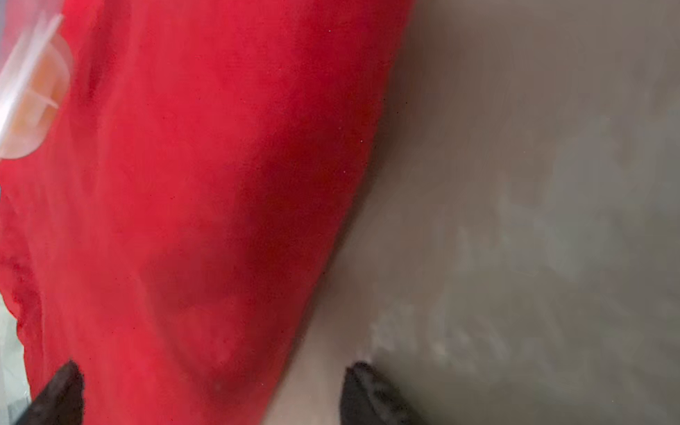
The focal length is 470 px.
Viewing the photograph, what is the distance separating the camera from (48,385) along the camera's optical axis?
0.079 meters

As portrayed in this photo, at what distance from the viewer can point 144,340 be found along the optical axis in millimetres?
129

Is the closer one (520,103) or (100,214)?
(520,103)

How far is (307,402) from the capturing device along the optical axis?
0.408ft

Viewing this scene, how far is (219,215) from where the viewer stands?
0.331 ft

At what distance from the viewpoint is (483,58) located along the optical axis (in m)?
0.081

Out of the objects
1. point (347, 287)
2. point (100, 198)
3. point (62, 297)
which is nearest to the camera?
point (347, 287)

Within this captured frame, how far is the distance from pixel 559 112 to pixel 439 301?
0.118 ft

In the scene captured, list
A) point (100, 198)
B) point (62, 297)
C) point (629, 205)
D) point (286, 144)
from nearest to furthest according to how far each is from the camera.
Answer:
point (629, 205) < point (286, 144) < point (100, 198) < point (62, 297)

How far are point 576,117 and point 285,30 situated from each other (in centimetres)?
4.4

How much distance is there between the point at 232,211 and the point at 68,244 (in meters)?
0.109

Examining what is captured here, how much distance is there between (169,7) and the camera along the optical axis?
4.06 inches

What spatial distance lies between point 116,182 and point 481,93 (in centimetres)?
10.4

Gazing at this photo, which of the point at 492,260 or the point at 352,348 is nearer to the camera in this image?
the point at 492,260

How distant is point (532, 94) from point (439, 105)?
0.016 metres

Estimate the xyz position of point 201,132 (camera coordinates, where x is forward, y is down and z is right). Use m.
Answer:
(0.100, -0.016, -0.031)

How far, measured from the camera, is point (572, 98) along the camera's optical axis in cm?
7.3

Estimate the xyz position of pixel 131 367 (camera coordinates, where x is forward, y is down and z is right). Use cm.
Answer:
(13.7, 4.3, -6.2)

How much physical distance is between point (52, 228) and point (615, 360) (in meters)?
0.191

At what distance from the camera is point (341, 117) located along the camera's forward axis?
8.9 centimetres

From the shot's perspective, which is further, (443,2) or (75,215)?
(75,215)

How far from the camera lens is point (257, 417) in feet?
0.425

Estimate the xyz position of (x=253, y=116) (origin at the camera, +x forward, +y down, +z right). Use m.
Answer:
(0.089, -0.017, -0.017)
